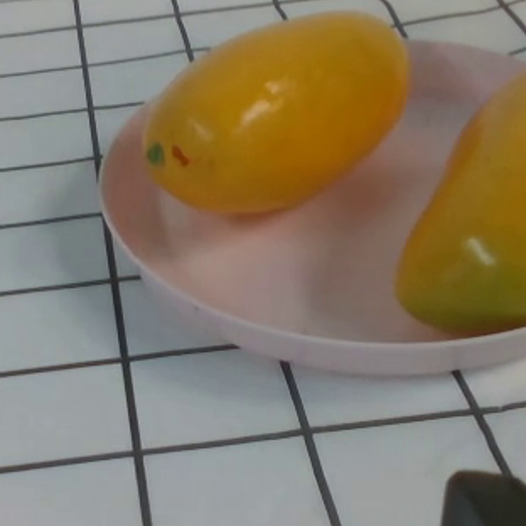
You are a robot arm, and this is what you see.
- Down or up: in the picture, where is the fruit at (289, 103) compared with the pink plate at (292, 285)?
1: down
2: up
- 2
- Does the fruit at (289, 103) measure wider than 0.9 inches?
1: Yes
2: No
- 1
